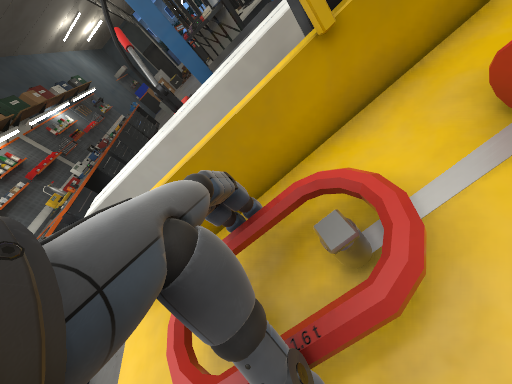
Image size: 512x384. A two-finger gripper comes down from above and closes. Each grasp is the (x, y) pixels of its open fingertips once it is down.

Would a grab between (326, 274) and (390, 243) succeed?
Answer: Yes

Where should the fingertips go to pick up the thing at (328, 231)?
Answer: [[323, 267], [378, 225]]

